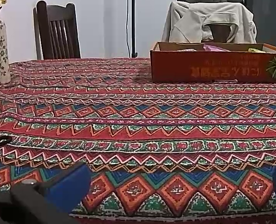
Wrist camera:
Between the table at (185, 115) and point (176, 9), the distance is 1.22 m.
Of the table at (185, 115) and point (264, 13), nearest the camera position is the table at (185, 115).
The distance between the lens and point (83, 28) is 1.67 m.
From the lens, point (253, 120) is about 0.38 m away.
